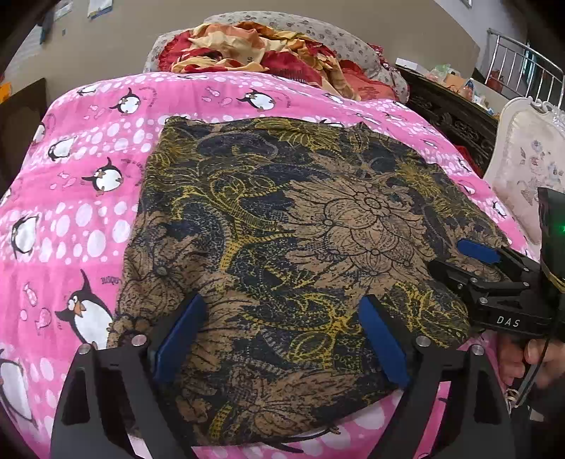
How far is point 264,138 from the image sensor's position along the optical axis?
216 millimetres

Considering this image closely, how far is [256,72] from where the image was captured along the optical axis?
381 millimetres

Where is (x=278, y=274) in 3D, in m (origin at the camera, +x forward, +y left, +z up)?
(0.122, 0.003, -0.021)

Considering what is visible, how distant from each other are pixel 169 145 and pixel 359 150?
8.65 inches

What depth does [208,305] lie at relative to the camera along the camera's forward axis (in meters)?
0.103

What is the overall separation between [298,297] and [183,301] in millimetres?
60

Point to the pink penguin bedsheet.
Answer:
[71, 198]

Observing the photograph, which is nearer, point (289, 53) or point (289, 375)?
point (289, 375)

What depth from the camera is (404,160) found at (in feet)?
0.892

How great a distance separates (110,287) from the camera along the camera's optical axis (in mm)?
102

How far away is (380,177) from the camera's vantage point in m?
0.227

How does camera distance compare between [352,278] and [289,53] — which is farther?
[289,53]

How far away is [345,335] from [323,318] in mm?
15

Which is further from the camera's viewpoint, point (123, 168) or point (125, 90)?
point (125, 90)

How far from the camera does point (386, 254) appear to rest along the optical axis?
0.147 metres

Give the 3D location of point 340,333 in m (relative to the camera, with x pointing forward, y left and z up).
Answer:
(0.100, -0.029, -0.048)

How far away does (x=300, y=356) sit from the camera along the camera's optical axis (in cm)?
8.9

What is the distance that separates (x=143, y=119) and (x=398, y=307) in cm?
31.9
